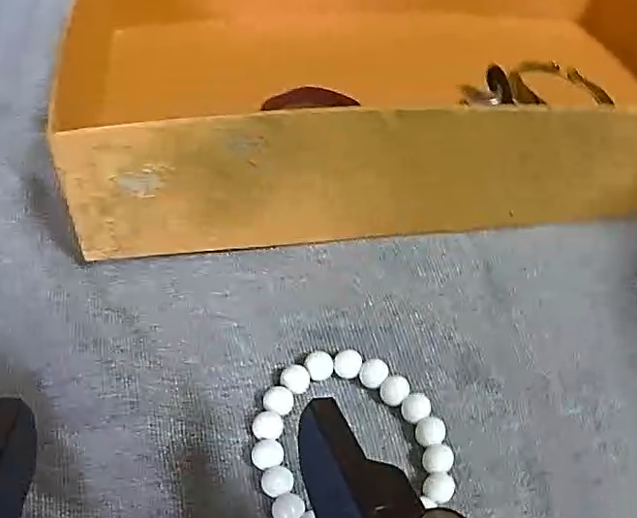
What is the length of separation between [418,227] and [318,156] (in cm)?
5.8

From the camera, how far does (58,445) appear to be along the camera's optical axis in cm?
16.8

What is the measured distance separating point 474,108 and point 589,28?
11.22 inches

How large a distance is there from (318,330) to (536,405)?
0.271ft

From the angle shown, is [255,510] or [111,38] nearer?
[255,510]

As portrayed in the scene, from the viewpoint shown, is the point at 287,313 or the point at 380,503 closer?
the point at 380,503

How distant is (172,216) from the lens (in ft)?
0.676

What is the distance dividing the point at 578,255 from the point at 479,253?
4.8cm

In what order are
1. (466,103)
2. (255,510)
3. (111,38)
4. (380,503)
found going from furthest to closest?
(111,38)
(466,103)
(255,510)
(380,503)

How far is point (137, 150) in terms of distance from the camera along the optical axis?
181mm

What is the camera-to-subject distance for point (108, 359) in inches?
7.58

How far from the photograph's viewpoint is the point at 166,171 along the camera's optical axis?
19.0 cm

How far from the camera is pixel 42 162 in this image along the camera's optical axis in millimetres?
257

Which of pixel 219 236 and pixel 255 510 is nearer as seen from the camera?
pixel 255 510

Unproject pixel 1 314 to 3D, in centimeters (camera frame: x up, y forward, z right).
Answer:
(-2.1, 19.9, -11.8)

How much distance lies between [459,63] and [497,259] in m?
0.152

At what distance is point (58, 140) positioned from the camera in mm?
171

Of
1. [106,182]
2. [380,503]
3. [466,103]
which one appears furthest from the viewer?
[466,103]

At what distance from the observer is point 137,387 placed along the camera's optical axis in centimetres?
18.7

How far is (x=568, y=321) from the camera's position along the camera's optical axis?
0.218 metres

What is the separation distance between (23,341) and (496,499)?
0.171 meters

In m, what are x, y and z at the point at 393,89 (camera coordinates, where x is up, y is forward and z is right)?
(0.089, 0.308, 0.043)

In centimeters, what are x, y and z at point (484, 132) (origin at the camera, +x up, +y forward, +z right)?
(4.4, 20.3, 6.1)
